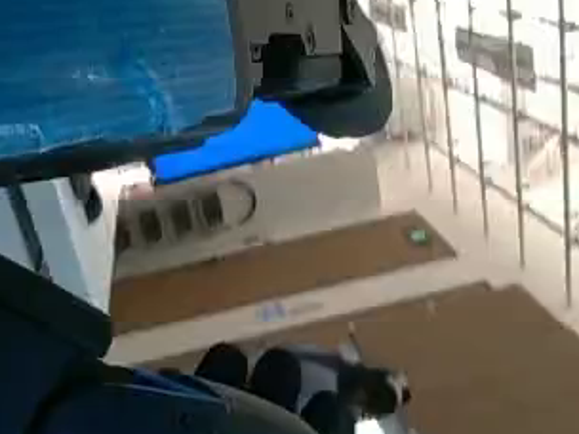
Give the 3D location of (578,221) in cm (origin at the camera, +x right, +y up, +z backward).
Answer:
(130.8, -2.7, -346.1)

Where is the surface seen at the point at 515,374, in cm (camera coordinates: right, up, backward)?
(84.6, -59.3, -281.3)

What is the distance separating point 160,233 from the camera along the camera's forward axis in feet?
14.584

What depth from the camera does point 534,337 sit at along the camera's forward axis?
301.5cm

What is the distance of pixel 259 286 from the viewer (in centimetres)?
397.0

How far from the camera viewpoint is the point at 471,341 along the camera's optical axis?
3058mm

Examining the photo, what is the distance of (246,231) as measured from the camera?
177.25 inches

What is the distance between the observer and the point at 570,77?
10.726 ft

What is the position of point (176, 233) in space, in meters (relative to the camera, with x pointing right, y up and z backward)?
(-0.680, -0.101, -4.456)

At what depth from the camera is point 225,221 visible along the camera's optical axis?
176.41 inches

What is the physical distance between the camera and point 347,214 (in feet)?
14.875

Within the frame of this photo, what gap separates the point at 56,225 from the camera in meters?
1.103

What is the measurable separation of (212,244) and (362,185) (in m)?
0.965
